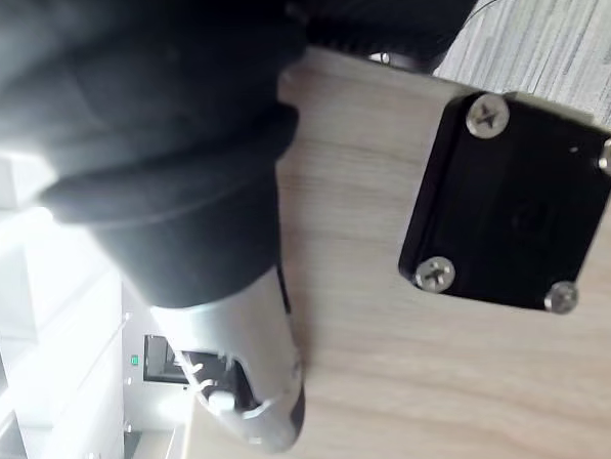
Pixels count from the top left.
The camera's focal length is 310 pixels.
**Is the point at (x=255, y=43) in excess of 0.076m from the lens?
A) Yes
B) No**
B) No

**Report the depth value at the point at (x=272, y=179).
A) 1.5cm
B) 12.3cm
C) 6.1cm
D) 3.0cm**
C) 6.1cm

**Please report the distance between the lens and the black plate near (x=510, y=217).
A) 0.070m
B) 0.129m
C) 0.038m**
A) 0.070m

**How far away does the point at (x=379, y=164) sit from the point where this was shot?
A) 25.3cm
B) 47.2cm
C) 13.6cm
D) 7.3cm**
D) 7.3cm

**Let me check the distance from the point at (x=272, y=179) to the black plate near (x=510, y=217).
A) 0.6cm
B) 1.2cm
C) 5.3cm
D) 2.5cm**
C) 5.3cm

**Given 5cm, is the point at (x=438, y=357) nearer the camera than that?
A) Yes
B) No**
B) No

